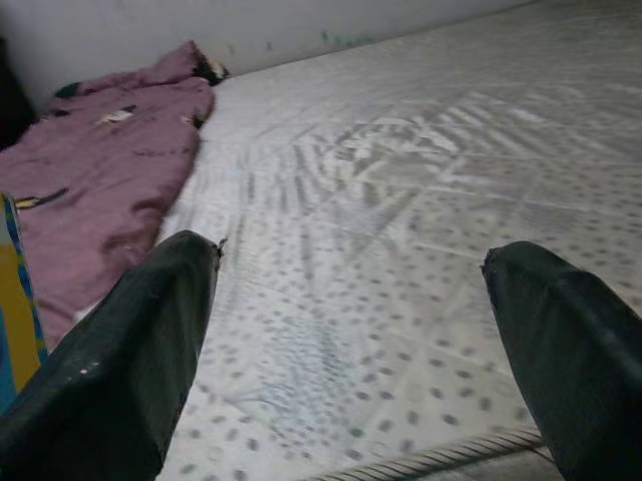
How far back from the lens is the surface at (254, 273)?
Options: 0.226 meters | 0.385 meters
0.385 meters
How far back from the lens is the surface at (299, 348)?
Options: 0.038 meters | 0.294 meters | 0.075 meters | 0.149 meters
0.294 meters
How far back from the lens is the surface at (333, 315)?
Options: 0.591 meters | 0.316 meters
0.316 meters
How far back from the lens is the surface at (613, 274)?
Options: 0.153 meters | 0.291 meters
0.291 meters
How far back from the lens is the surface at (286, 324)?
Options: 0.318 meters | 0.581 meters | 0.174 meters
0.318 meters
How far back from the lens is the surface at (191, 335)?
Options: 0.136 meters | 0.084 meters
0.084 meters
